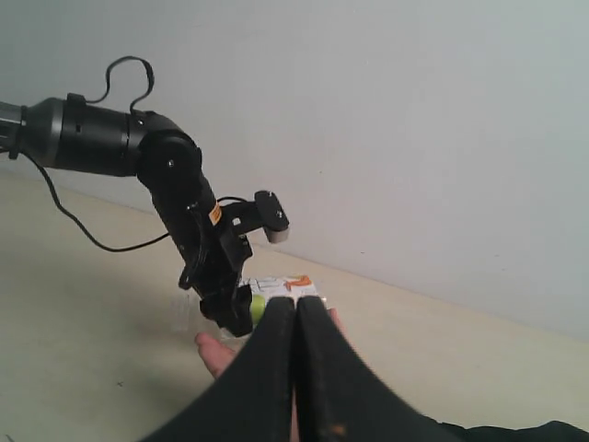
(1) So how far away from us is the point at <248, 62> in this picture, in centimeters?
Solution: 71.2cm or so.
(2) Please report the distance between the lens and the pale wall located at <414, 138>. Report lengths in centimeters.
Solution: 66.6cm or so.
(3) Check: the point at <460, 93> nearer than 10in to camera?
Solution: no
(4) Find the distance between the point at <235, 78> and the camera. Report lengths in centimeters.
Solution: Roughly 72.8cm from the viewpoint.
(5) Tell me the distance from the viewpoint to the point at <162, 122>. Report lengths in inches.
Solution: Its depth is about 15.2in.
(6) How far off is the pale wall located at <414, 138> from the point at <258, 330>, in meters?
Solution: Straight line: 0.611m.
